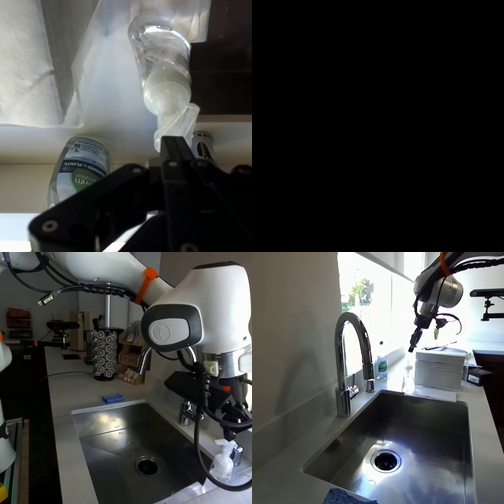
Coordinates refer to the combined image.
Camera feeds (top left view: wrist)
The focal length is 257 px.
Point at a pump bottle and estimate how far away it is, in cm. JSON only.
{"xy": [163, 66], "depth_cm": 22.8}
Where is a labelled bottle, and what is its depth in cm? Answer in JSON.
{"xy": [83, 168], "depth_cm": 38.3}
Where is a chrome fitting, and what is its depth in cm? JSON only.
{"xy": [203, 145], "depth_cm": 40.3}
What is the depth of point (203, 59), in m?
0.52
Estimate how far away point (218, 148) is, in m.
0.44
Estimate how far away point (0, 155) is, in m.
0.47
